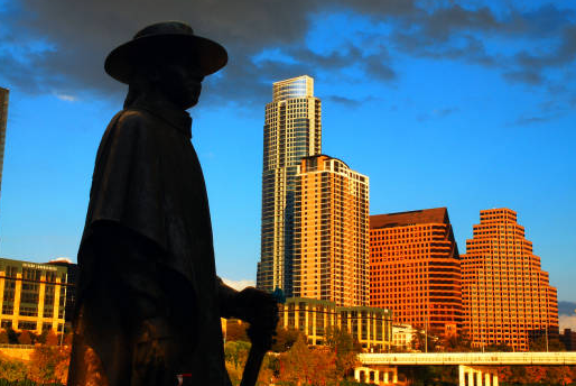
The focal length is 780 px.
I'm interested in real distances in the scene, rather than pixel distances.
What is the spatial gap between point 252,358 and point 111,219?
173 cm

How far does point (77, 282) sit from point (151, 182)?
782 millimetres

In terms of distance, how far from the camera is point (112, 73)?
523 cm

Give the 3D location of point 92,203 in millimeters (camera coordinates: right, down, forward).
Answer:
(-1114, 60, 4446)

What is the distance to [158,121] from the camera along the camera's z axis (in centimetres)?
483

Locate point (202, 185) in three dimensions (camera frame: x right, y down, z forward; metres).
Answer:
(-0.55, -0.05, 5.03)

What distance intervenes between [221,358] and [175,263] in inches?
34.5

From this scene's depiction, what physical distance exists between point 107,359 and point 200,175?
4.36ft

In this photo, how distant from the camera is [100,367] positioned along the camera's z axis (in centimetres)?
432

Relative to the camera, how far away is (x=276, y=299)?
18.4ft

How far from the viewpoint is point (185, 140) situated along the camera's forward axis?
199 inches

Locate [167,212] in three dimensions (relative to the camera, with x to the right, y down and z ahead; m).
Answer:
(-0.70, 0.11, 4.54)

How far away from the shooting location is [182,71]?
505 centimetres

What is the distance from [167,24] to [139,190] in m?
1.18

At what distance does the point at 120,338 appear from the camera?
4.34 m

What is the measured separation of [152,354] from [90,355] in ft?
1.76

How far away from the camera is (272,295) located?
5.55m

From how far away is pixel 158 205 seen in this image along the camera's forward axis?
445 cm

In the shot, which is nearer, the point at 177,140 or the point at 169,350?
the point at 169,350
